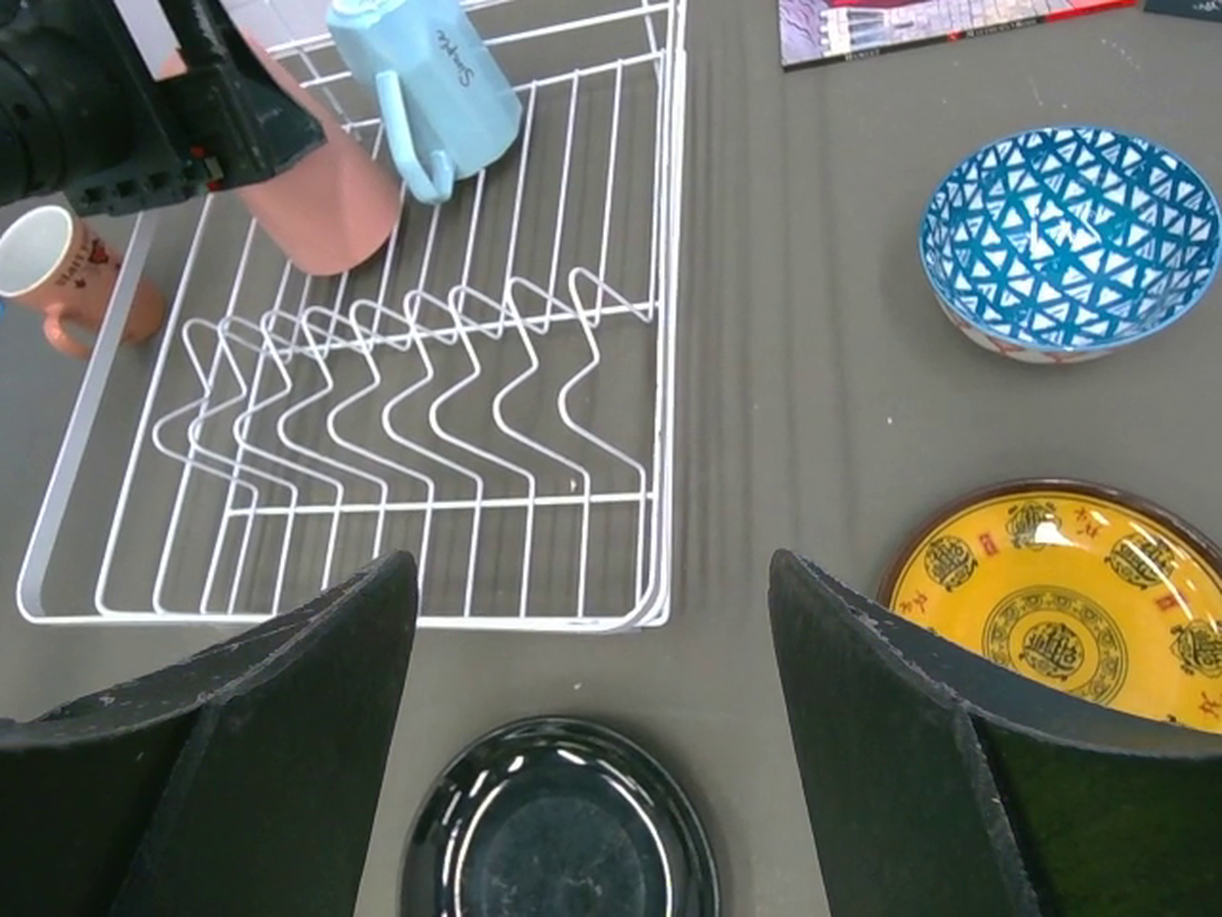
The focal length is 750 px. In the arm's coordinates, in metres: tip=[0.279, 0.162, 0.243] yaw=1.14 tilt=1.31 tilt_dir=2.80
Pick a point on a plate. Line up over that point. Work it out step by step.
Plate: pixel (558, 820)
Going straight down, the gripper lands at: (742, 702)
Error right in the picture ≈ -0.089 m
Error up in the picture ≈ -0.051 m
Picture right, in the arm's axes = (cos(yaw), sin(yaw)) = (cos(1.14), sin(1.14)) = (0.418, 0.909)
Picture up, in the arm's axes = (-sin(yaw), cos(yaw)) = (-0.909, 0.418)
Move = error right × picture right + error up × picture up = -0.089 × (0.418, 0.909) + (-0.051) × (-0.909, 0.418) = (0.009, -0.102) m
Target = tip + move = (0.279, 0.162) + (0.009, -0.102) = (0.288, 0.060) m
Distance to move = √(0.009² + (-0.102)²) = 0.102 m
Lined up already (within 0.02 m)? 0.102 ≥ 0.02, so no
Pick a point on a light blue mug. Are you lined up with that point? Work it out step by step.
Light blue mug: pixel (451, 109)
Going straight down, the gripper lands at: (742, 702)
Error right in the picture ≈ -0.140 m
Error up in the picture ≈ 0.333 m
Picture right, in the arm's axes = (cos(yaw), sin(yaw)) = (cos(1.14), sin(1.14)) = (0.418, 0.909)
Picture up, in the arm's axes = (-sin(yaw), cos(yaw)) = (-0.909, 0.418)
Move = error right × picture right + error up × picture up = -0.140 × (0.418, 0.909) + 0.333 × (-0.909, 0.418) = (-0.361, 0.012) m
Target = tip + move = (0.279, 0.162) + (-0.361, 0.012) = (-0.082, 0.174) m
Distance to move = √((-0.361)² + 0.012²) = 0.361 m
Lined up (within 0.02 m)? 0.361 ≥ 0.02, so no
